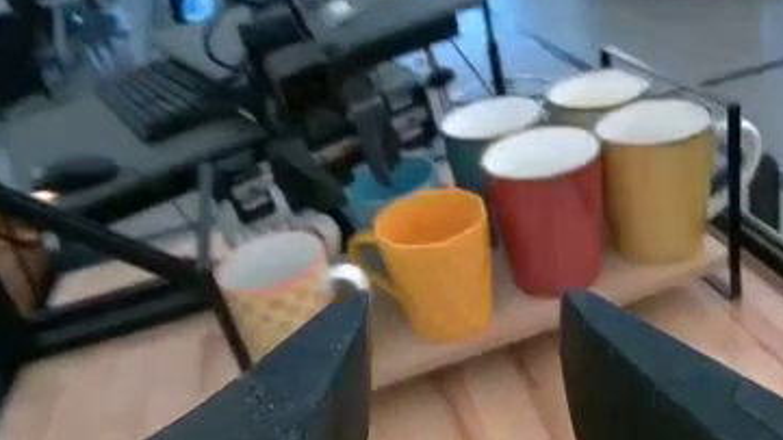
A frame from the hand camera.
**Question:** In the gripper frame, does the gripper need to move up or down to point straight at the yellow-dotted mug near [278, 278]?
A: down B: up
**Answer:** A

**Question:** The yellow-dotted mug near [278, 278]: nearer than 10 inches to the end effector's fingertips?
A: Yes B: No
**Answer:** B

